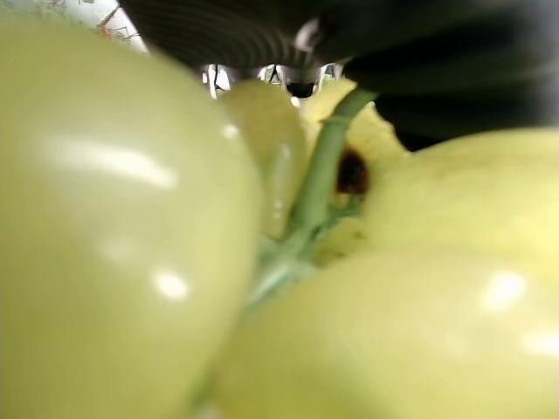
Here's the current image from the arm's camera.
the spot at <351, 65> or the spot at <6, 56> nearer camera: the spot at <6, 56>
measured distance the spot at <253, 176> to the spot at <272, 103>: 2.6cm
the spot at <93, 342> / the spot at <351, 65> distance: 7.6cm
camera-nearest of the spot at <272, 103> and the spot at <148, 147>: the spot at <148, 147>
